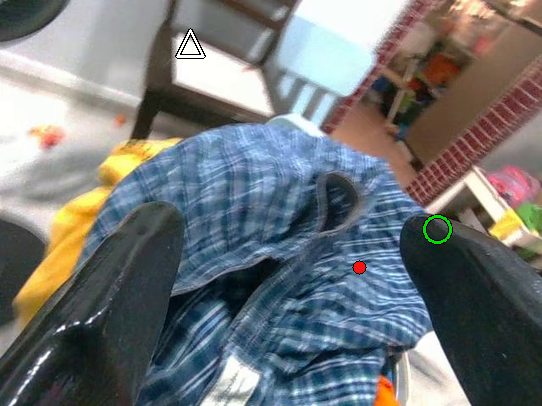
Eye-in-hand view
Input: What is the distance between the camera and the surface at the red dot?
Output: 35 centimetres
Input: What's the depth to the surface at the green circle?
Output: 9 centimetres
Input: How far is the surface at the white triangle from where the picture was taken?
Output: 98 centimetres
